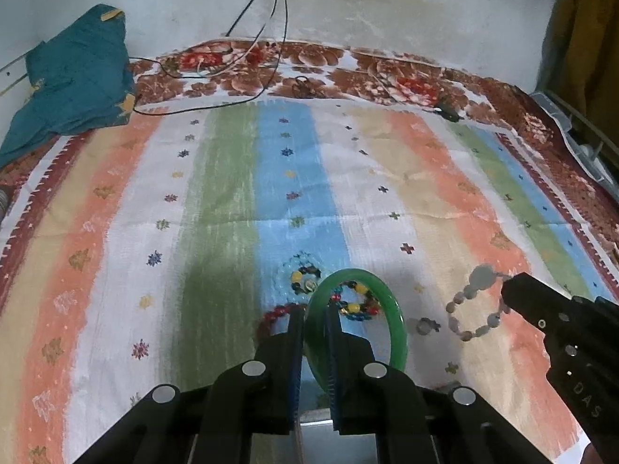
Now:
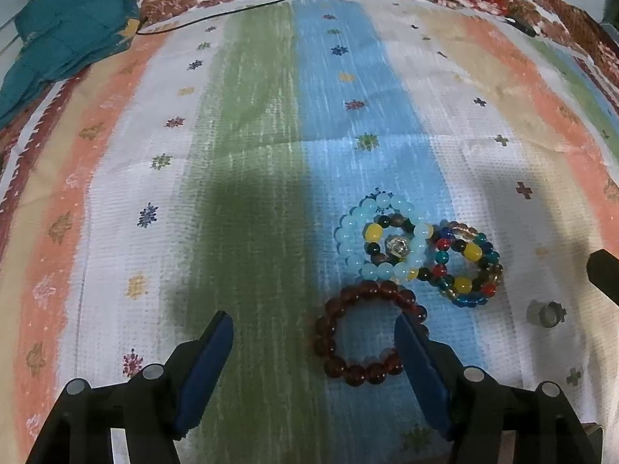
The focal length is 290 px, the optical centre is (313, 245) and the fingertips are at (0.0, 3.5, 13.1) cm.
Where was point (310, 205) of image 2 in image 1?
[258, 261]
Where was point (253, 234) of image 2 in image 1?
[223, 276]
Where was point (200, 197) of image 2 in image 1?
[190, 251]
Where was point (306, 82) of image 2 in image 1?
[261, 177]
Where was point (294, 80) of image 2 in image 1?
[253, 175]
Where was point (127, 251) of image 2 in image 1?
[138, 280]
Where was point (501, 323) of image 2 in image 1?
[383, 332]
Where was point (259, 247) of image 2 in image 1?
[226, 283]
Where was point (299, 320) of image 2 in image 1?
[250, 324]
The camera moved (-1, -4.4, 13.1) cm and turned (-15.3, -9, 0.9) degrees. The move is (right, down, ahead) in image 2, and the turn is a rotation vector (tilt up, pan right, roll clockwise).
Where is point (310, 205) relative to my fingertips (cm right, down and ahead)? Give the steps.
In image 1: (258, 261)
Lens distortion: small
Without the rotation = (258, 261) rotated by (15.3, 9, -0.9) degrees = (303, 183)
Shift in y = 183 − 205 = -22 px
Pixels from centre = 183 − 245 = -62 px
Depth = (focal length × move down − pixels from centre × move ahead) ÷ shift = (290 × (-4.4) − (-62) × 13.1) ÷ (-22) = (-1276 − (-812.2)) ÷ (-22) = -463.8 ÷ (-22) = 21.1 cm
Right of the camera = (x − centre x) × depth ÷ focal length = (310 − 313) × 21.1 ÷ 290 = -0.2 cm
Down from the camera = (y − centre y) × depth ÷ focal length = (205 − 245) × 21.1 ÷ 290 = -2.9 cm
Offset = (right, down, depth) − fingertips = (-0.2, -2.9, 21.1) − (0.0, 3.5, 13.1) = (-0.2, -6.4, 8.0) cm
Between the fingers? no
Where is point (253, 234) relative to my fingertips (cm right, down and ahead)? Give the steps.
In image 1: (223, 276)
Lens distortion: too large to triangulate
Depth by eye ≈ 20.4 cm
Right of the camera = (x − centre x) × depth ÷ focal length = (253 − 313) × 20.4 ÷ 290 = -4.2 cm
Down from the camera = (y − centre y) × depth ÷ focal length = (234 − 245) × 20.4 ÷ 290 = -0.8 cm
Offset = (right, down, depth) − fingertips = (-4.2, -0.8, 20.4) − (0.0, 3.5, 13.1) = (-4.2, -4.3, 7.3) cm
Between the fingers? no
